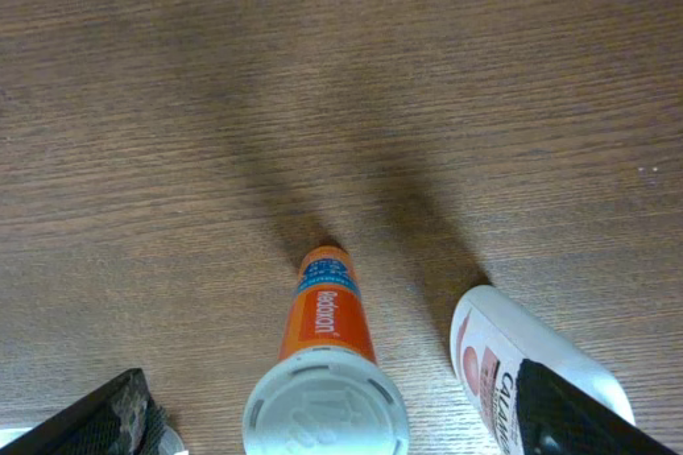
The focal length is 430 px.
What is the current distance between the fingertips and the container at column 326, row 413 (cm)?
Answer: 1.3 cm
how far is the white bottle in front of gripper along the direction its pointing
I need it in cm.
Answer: 6.4 cm
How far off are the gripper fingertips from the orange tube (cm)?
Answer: 1.9 cm
